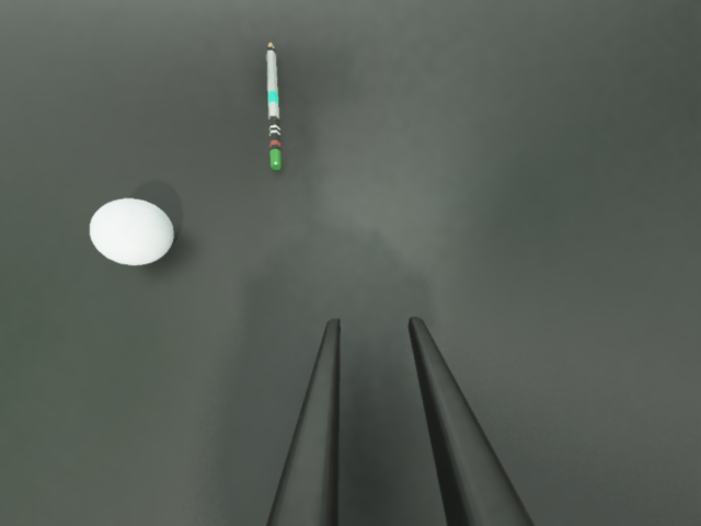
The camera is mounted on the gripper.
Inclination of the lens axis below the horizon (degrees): 69
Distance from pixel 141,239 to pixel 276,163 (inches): 4
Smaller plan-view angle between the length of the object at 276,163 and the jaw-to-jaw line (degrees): 84
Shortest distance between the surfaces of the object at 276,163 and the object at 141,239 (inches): 3
